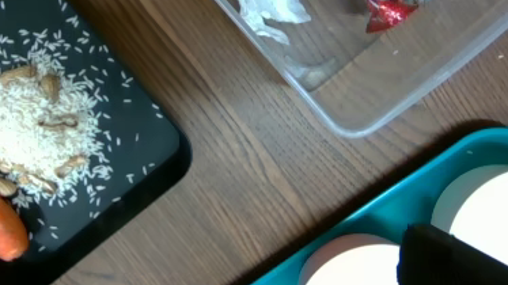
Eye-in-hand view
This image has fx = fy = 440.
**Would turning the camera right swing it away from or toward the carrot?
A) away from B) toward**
A)

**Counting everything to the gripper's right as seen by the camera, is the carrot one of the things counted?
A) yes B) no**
B)

